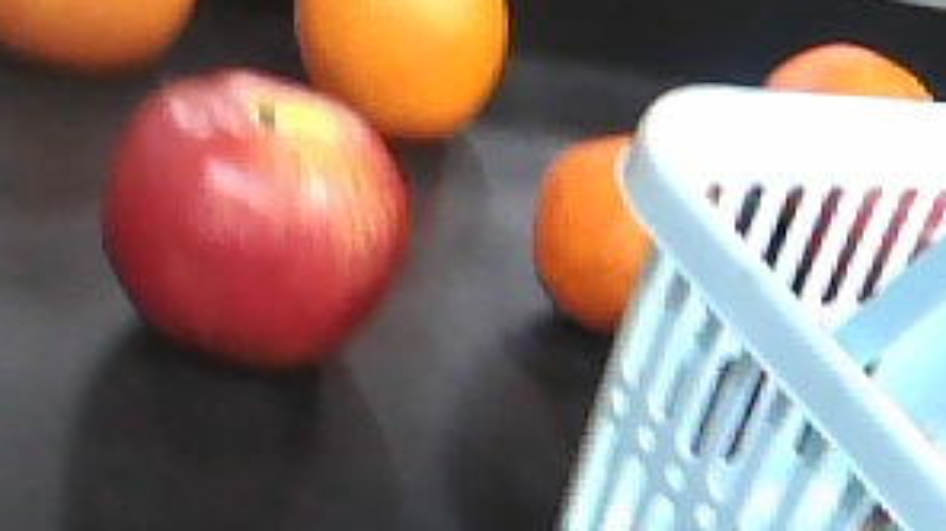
Report the vector from the camera to the plain maroon apple as three numbers in cm, with axes x forward, y left, z up.
Answer:
(48.6, 12.9, 6.0)
